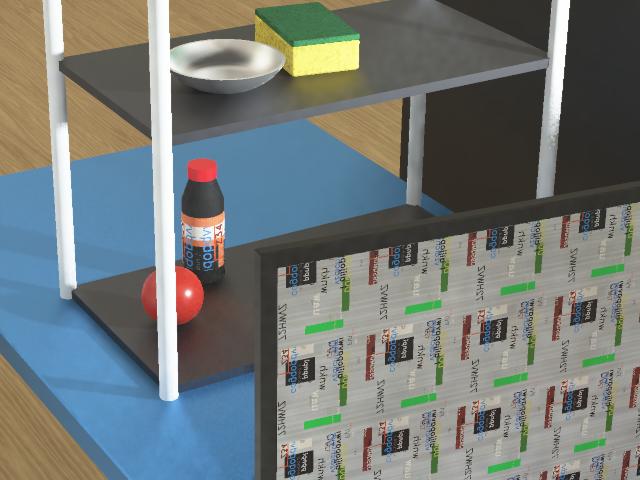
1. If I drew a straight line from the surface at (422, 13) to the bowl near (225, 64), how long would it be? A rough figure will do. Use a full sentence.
The Euclidean distance from the surface at (422, 13) to the bowl near (225, 64) measures 1ft.
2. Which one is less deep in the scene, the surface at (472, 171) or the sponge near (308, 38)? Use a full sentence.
Of the sponge near (308, 38) and the surface at (472, 171), the one nearer the lens is the sponge near (308, 38).
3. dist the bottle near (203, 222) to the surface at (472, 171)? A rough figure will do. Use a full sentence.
Measured point to point, the bottle near (203, 222) and the surface at (472, 171) are 2ft apart.
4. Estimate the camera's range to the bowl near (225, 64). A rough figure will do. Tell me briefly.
The depth at the bowl near (225, 64) is 5ft.
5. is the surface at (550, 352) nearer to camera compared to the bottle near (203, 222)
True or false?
True
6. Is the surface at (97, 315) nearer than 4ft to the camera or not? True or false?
False
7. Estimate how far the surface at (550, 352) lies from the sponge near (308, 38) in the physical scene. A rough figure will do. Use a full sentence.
The distance of the sponge near (308, 38) from the surface at (550, 352) is about 2ft.
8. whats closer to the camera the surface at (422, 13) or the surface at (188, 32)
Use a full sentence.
When the surface at (422, 13) and the surface at (188, 32) are compared by distance to the camera, the closer is the surface at (422, 13).
